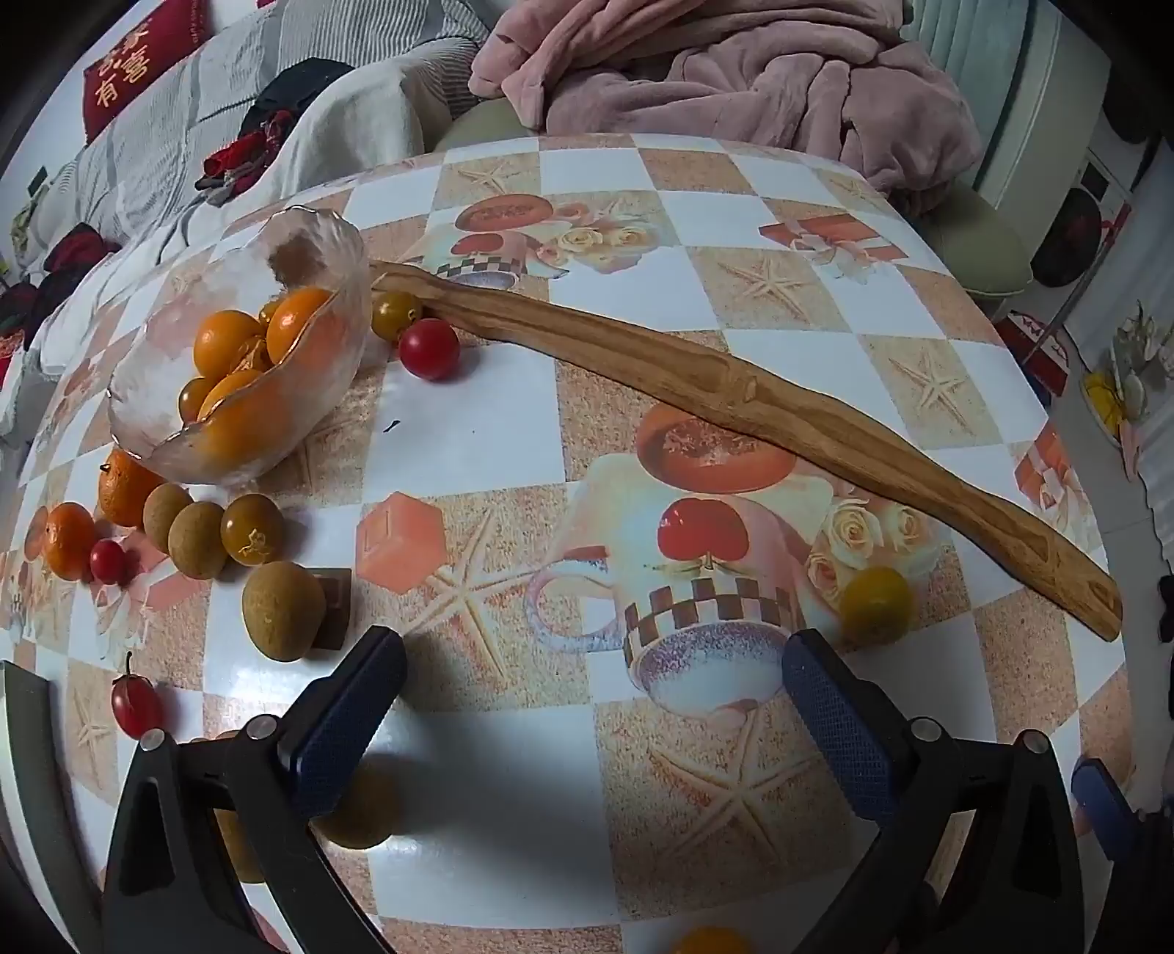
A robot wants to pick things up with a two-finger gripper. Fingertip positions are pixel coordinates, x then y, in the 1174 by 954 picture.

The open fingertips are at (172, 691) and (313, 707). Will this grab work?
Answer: No

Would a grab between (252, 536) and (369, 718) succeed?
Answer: No

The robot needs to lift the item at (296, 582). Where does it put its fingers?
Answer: [[277, 697], [327, 540]]

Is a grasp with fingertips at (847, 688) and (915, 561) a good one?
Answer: Yes

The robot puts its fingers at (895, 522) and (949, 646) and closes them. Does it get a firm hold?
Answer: No

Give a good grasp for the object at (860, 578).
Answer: [[842, 543], [894, 682]]

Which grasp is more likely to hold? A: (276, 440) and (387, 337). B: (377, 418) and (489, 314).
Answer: B

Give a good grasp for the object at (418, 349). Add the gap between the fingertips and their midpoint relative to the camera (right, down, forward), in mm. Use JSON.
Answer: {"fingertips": [[387, 375], [480, 343]], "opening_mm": 36, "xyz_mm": [-57, -51, 151]}

